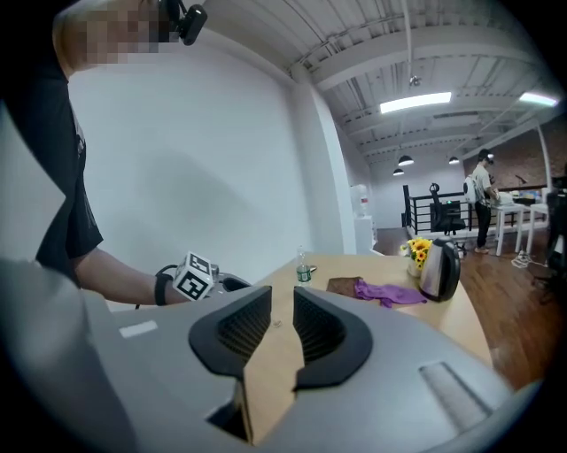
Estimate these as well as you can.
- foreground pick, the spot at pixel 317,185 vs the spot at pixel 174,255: the spot at pixel 174,255
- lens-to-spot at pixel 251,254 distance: 778 millimeters
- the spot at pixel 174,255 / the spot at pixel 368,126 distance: 3899 millimeters
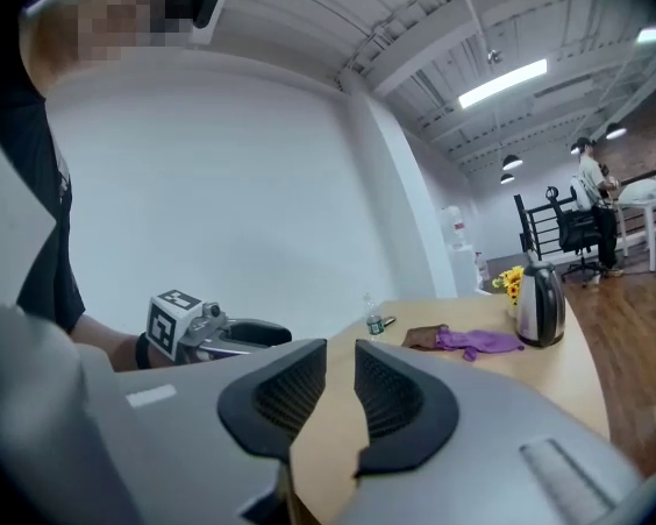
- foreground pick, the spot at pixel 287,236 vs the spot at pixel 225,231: the spot at pixel 225,231
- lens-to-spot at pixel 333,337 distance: 921 millimeters
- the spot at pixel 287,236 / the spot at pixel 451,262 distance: 1620 millimeters
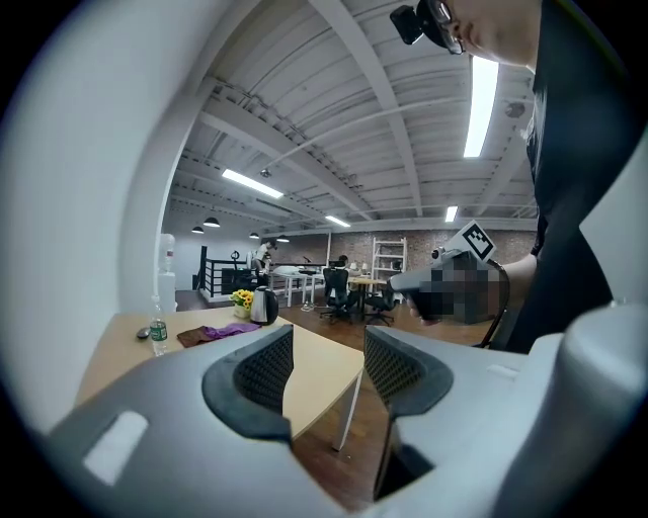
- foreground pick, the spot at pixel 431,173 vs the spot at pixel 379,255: the spot at pixel 431,173
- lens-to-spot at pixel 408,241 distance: 4993 millimeters
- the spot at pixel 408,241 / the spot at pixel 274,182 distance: 4621 millimeters
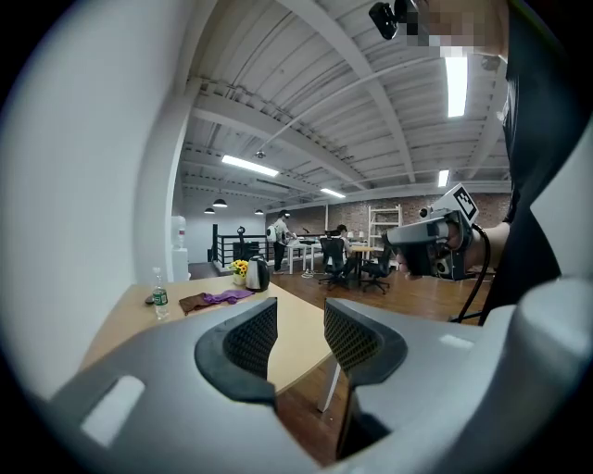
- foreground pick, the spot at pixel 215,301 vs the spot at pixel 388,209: the spot at pixel 215,301
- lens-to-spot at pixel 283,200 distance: 5776 millimeters
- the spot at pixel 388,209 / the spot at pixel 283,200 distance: 4005 millimeters
